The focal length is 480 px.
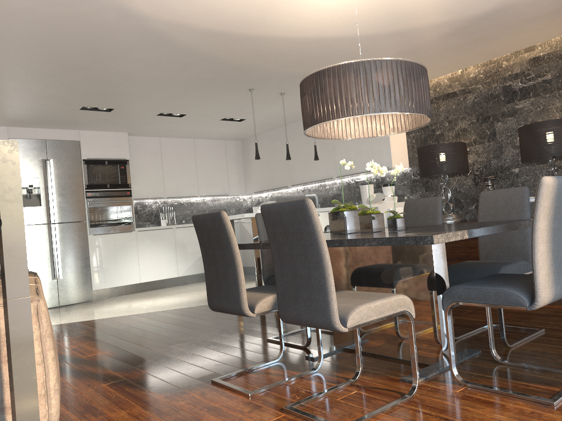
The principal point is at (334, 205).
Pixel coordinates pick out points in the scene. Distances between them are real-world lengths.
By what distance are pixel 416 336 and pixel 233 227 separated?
322 centimetres

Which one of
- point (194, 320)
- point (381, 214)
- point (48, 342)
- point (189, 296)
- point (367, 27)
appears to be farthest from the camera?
point (189, 296)

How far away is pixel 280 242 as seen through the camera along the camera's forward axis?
7.09ft

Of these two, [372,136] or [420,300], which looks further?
[372,136]

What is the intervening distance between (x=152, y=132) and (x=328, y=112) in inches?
229

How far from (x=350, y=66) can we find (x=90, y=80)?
11.4ft

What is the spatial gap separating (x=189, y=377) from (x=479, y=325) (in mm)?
2020

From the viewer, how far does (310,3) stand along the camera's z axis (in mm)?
3631

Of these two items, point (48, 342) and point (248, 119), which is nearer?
point (48, 342)

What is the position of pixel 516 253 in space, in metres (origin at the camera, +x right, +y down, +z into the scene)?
(1.22, 0.32, 3.24)

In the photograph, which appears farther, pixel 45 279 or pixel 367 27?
pixel 45 279

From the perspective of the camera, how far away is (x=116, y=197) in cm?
733

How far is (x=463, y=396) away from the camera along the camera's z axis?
222 cm

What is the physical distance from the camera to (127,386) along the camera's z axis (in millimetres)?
2832

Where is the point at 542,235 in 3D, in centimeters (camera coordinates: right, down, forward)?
(89, 13, 206)

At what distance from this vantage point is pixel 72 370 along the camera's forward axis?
3.30 metres

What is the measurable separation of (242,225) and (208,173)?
111cm

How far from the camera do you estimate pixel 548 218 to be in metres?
2.08

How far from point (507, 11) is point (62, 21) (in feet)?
11.7

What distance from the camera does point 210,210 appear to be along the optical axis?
29.5 feet

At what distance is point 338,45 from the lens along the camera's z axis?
4594 mm

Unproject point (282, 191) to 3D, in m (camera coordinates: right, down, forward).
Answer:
(-0.94, -0.26, 8.83)

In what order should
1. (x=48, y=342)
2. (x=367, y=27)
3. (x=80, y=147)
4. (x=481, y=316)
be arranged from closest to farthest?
(x=48, y=342) → (x=481, y=316) → (x=367, y=27) → (x=80, y=147)
